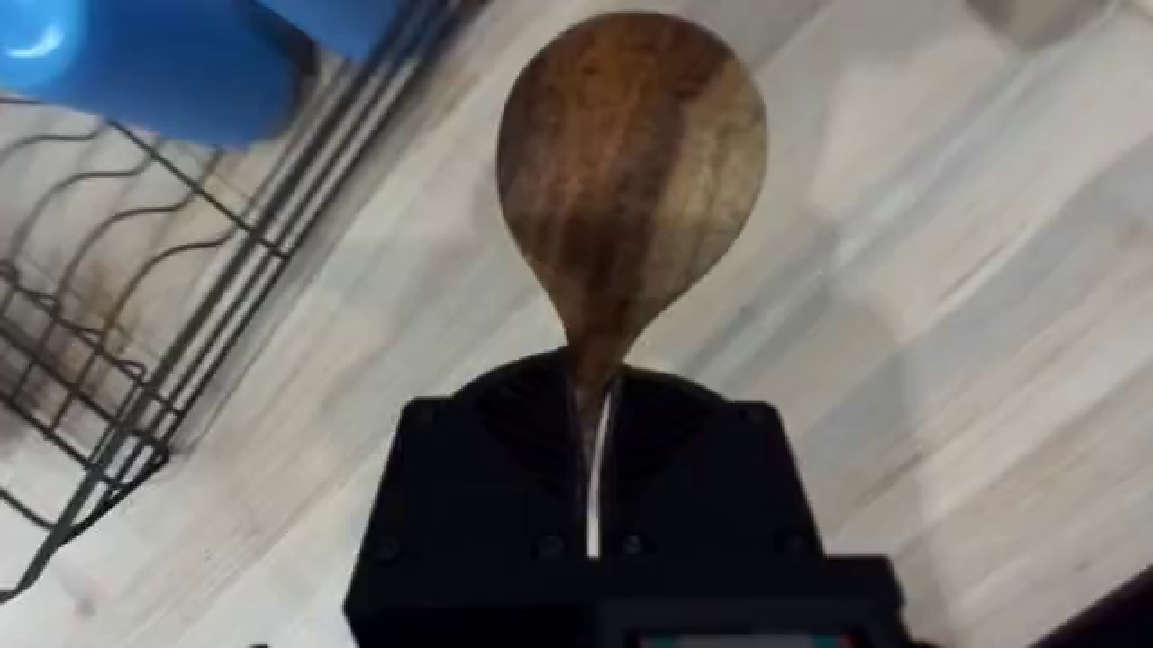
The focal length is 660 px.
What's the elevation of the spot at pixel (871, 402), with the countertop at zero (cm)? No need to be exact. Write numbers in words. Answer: zero centimetres
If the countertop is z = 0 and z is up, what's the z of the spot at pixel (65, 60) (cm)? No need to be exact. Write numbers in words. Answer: twelve centimetres
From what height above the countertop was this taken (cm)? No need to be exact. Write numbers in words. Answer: thirty-three centimetres
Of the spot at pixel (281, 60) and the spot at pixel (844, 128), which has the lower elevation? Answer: the spot at pixel (844, 128)
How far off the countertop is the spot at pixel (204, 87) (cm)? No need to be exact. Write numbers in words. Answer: seven centimetres
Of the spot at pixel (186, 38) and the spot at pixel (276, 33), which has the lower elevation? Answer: the spot at pixel (276, 33)
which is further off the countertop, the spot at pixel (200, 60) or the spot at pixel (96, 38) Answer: the spot at pixel (96, 38)
